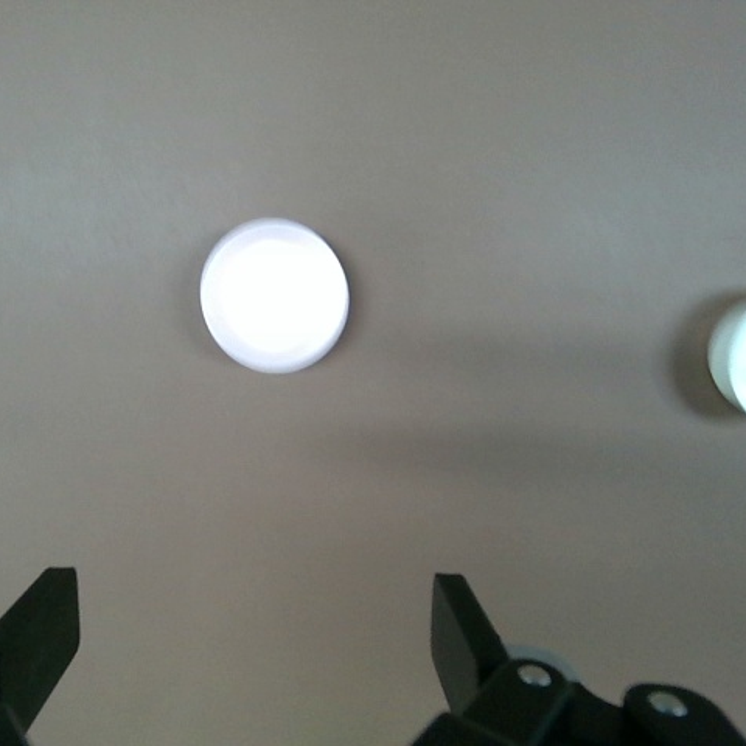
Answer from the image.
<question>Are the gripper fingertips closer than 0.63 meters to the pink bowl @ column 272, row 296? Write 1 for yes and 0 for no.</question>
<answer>1</answer>
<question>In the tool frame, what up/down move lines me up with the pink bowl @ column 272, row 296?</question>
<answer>up by 0.103 meters</answer>
